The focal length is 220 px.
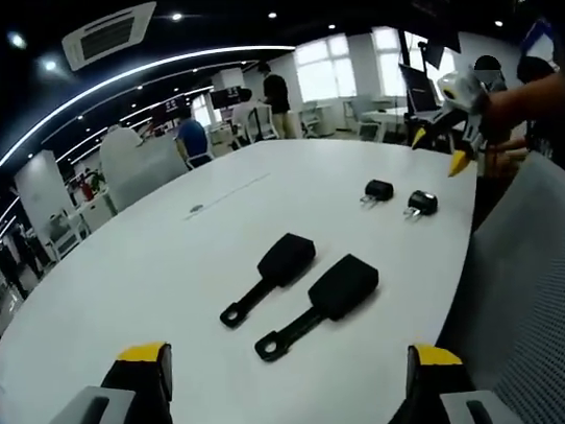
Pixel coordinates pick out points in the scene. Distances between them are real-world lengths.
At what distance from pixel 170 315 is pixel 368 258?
0.297 metres

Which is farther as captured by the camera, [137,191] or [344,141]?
[137,191]

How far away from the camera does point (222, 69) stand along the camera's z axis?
5094 millimetres

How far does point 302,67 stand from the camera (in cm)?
451.7

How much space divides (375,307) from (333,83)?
5.036 metres

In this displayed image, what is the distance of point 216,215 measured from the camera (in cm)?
50.4

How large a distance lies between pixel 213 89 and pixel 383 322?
6.679m

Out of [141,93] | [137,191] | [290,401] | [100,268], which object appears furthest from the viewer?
[141,93]

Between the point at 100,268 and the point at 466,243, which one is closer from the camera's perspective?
the point at 466,243

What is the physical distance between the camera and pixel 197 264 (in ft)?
1.166

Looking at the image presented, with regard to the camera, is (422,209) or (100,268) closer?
(422,209)

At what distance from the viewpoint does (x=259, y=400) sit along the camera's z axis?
150mm

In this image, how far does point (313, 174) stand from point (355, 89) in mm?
4318

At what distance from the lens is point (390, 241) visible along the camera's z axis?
30.0 centimetres

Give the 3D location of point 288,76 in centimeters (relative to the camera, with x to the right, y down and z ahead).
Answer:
(13.0, -350.9, 492.9)

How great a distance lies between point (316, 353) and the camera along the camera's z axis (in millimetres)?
185

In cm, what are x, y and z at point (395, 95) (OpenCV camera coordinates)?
(205.3, -222.8, 329.8)

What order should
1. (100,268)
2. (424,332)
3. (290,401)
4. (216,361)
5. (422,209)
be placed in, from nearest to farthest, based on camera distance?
1. (290,401)
2. (424,332)
3. (216,361)
4. (422,209)
5. (100,268)

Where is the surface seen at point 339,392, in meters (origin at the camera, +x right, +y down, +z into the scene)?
(0.051, 0.159, 0.143)

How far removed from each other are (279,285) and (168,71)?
5871 millimetres

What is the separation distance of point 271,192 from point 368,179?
0.240 m

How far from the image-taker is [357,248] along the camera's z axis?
30.8cm

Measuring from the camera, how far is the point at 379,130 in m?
1.982
